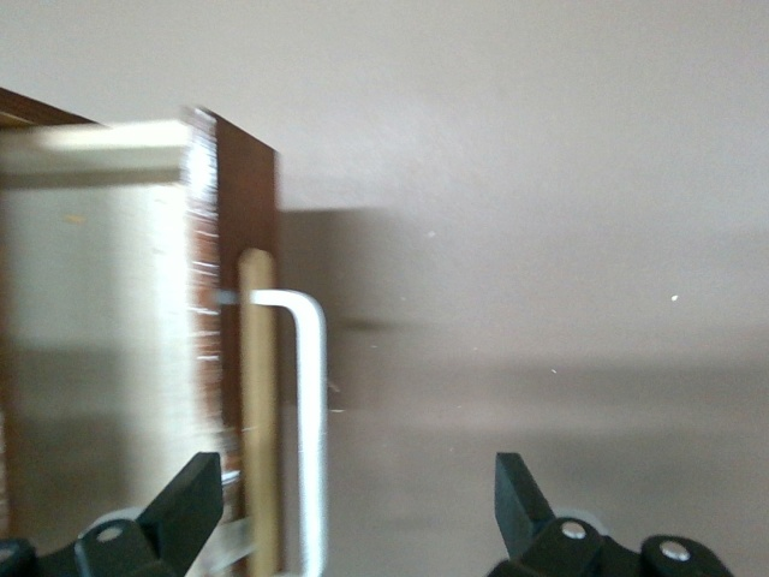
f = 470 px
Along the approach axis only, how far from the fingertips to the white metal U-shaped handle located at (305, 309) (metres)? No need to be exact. Looks like 0.08 m.
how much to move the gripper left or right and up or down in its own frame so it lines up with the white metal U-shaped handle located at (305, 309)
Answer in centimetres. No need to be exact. It's 3 cm left and 5 cm up.
